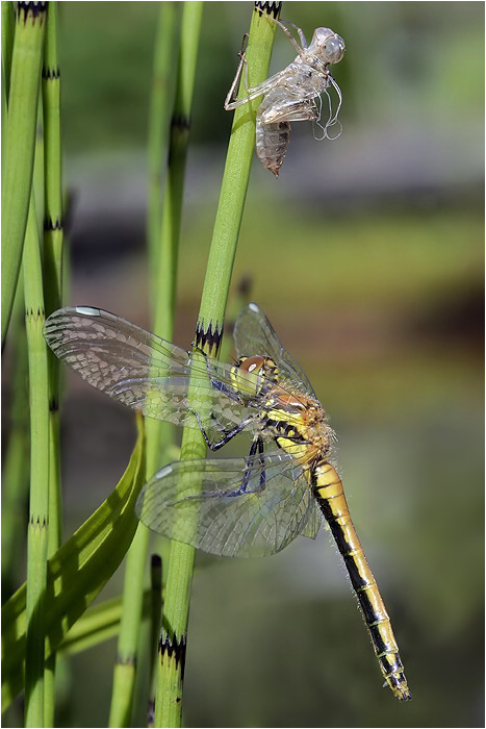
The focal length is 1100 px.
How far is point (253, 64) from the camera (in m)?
0.076
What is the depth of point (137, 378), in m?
0.093
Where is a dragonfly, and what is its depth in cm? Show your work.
Pixel: (225, 412)
Edges: (87, 306), (409, 697)
Apparent size = √((409 - 87)² + (697 - 306)²) = 507 px
Actual size ≈ 4.3 cm
Depth = focal length · actual size / apparent size = 1100 · 4.3 / 507 = 9.3 cm
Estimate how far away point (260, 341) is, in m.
0.111
